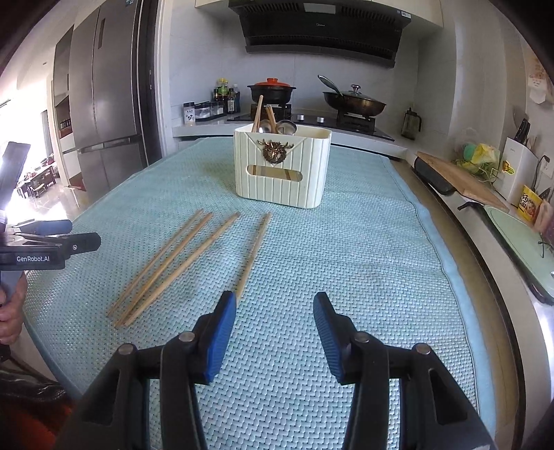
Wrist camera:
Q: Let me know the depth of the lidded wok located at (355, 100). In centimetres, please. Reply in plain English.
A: The camera is separated from the lidded wok located at (355, 100) by 73.9 centimetres.
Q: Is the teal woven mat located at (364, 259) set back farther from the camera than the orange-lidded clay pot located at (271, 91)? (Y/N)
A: N
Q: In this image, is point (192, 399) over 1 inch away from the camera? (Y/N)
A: Y
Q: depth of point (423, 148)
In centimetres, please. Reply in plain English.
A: Point (423, 148) is at a depth of 77.1 centimetres.
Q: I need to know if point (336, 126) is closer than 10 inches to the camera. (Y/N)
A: N
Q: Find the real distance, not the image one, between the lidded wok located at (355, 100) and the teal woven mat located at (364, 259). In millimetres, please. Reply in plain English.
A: The real-world distance between the lidded wok located at (355, 100) and the teal woven mat located at (364, 259) is approximately 823 millimetres.
